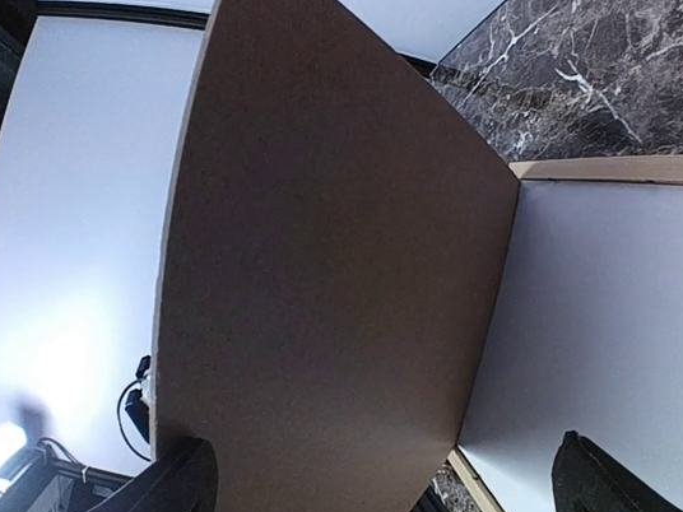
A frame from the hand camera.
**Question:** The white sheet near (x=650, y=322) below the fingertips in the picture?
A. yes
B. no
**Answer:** B. no

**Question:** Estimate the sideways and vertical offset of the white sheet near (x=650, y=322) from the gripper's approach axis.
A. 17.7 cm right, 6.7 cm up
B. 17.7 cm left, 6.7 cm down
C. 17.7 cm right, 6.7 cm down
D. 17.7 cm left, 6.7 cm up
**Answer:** C. 17.7 cm right, 6.7 cm down

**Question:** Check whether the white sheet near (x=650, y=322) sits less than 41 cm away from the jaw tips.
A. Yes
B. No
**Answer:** A. Yes

